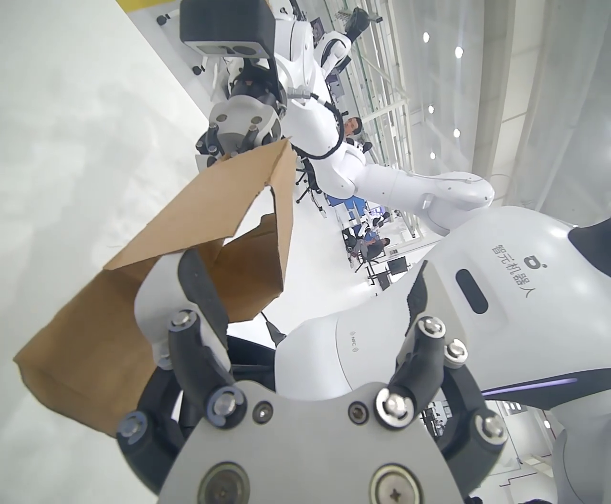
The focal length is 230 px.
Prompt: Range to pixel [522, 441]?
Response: About 4444 mm

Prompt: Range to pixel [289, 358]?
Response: About 496 mm

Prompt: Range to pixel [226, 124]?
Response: About 236 mm

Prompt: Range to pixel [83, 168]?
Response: About 260 mm

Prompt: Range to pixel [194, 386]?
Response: About 62 mm

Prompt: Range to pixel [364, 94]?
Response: About 5298 mm

